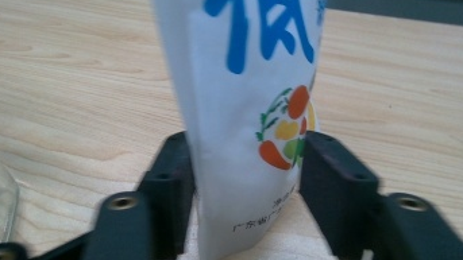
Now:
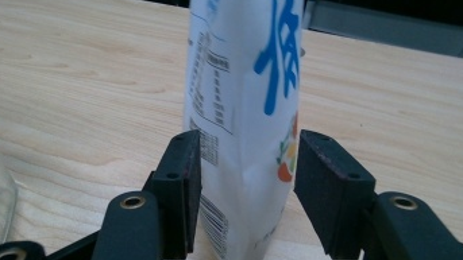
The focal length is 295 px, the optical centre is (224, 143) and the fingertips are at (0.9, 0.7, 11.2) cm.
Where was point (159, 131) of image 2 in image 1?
[170, 120]
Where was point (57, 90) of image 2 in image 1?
[59, 82]
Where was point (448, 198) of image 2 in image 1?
out of view
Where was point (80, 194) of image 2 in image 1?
[86, 192]
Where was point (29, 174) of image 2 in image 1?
[31, 172]
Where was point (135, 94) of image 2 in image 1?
[142, 83]
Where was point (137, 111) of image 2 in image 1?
[144, 100]
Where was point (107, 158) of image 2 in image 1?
[114, 152]
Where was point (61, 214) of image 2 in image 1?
[66, 215]
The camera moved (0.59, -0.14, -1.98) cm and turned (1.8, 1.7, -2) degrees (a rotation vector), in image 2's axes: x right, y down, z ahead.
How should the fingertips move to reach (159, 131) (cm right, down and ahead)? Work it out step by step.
In image 1: (170, 120)
Lens distortion: small
With the camera's turn undone = (170, 120) rotated by (-1.8, -1.7, 2) degrees = (162, 127)
Disparity in y = 127 - 131 = -4 px, too small to triangulate
Depth ≈ 24.0 cm
Right of the camera = (x - centre x) * depth / focal length = (159 - 224) * 24.0 / 295 = -5.3 cm
Down from the camera = (y - centre y) * depth / focal length = (131 - 143) * 24.0 / 295 = -1.0 cm
Offset = (right, down, depth) - fingertips = (-5.3, -1.0, 24.0) - (0.9, 0.7, 11.2) = (-6.2, -1.7, 12.8) cm
If I closed now, would that point be between the fingertips? no
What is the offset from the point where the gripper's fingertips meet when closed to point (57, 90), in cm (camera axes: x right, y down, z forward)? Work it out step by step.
In image 1: (59, 82)
Lens distortion: small
With the camera's turn undone = (59, 82) rotated by (-1.8, -1.7, 2) degrees = (51, 85)
Disparity in x = 51 - 57 = -6 px, too small to triangulate
Depth ≈ 27.7 cm
Right of the camera ≈ -15.9 cm
Down from the camera ≈ -5.0 cm
Offset = (right, down, depth) - fingertips = (-15.9, -5.0, 27.7) - (0.9, 0.7, 11.2) = (-16.8, -5.7, 16.5) cm
If I closed now, would that point be between the fingertips? no
